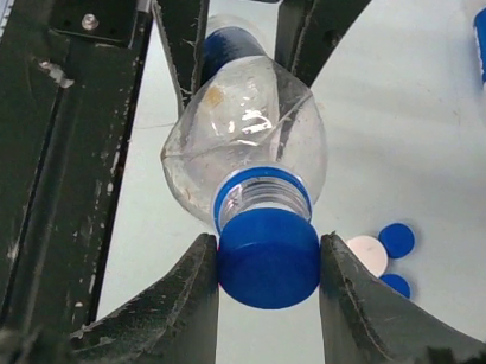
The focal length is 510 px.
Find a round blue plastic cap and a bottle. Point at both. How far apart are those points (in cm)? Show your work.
Round blue plastic cap: at (269, 242), depth ~ 13.3 cm
Bottle: at (244, 147), depth ~ 17.9 cm
Offset in the image plane ~ 2.9 cm
Depth offset = 17.9 - 13.3 = 4.6 cm
Total distance = sqrt(offset in the image plane**2 + depth offset**2) = sqrt(2.9**2 + 4.6**2) = 5.4 cm
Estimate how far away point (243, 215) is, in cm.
14.0
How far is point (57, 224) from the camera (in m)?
0.401
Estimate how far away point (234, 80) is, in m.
0.197
